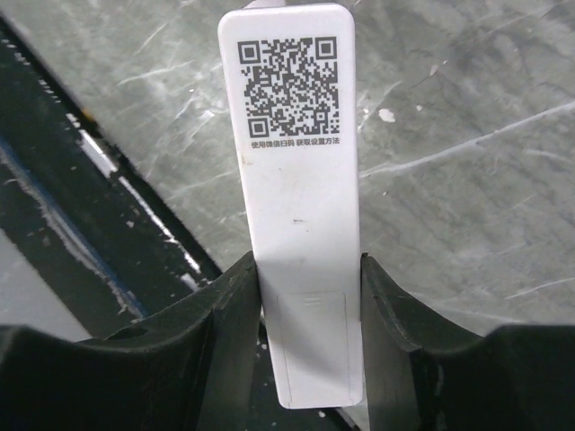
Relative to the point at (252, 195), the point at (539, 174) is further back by 4.3 cm.
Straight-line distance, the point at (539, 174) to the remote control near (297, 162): 11.9 cm.
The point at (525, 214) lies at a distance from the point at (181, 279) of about 20.2 cm.
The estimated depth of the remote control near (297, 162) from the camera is 11.2 cm.
